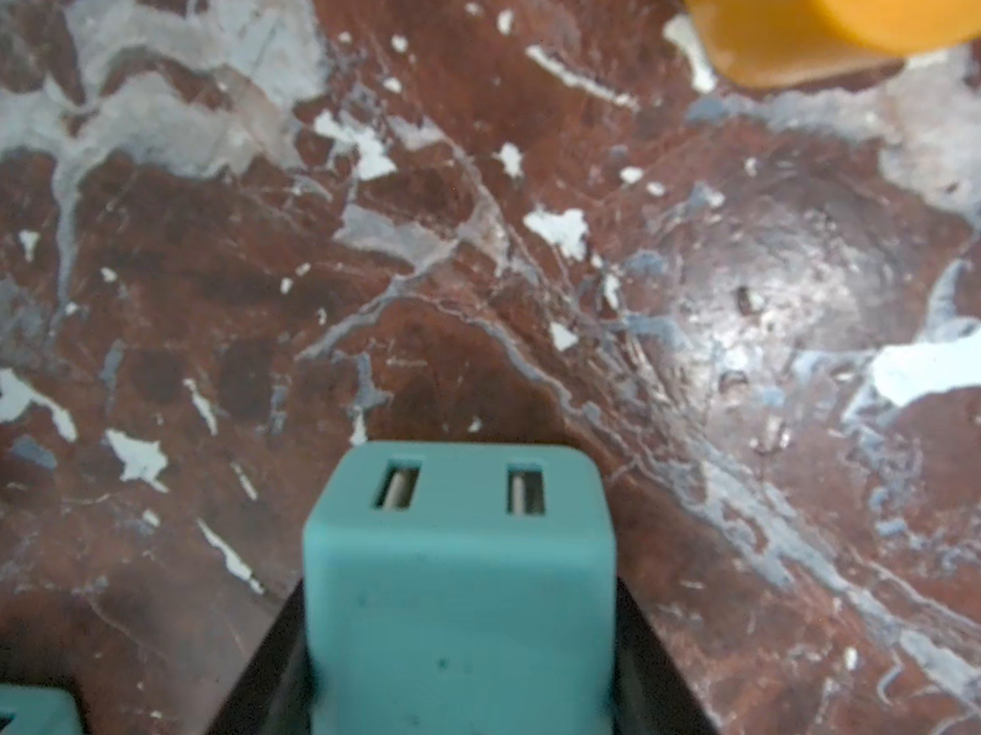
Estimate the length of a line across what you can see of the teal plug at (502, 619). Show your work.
Actual span ≈ 3.9 cm
Endpoints: (306, 619), (613, 619)
Span in the image = 613 - 306 = 307 px
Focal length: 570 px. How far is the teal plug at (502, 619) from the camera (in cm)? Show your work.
Distance from the camera = focal length * actual span / span in the image = 570 * 3.9 / 307 = 7.2 cm
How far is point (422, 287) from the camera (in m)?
0.087
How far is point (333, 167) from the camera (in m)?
0.084
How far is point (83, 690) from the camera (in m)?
0.116
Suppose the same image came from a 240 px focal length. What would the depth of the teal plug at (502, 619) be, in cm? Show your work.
Distance from the camera = focal length * actual span / span in the image = 240 * 3.9 / 307 = 3.0 cm
